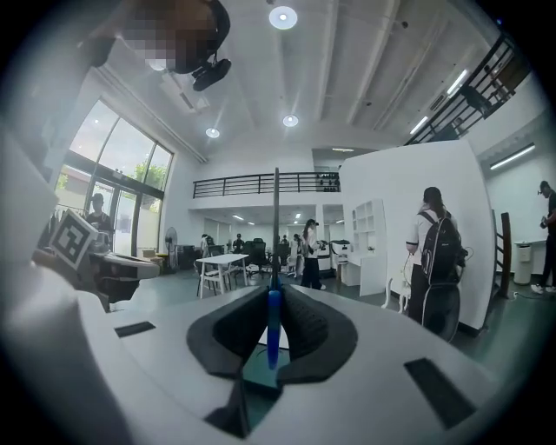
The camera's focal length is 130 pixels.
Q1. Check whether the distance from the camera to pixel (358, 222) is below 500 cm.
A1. Yes

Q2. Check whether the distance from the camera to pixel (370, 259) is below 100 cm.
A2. No

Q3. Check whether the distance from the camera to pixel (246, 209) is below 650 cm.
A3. Yes

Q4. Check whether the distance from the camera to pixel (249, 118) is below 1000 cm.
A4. Yes

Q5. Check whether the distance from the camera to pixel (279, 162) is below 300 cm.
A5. No

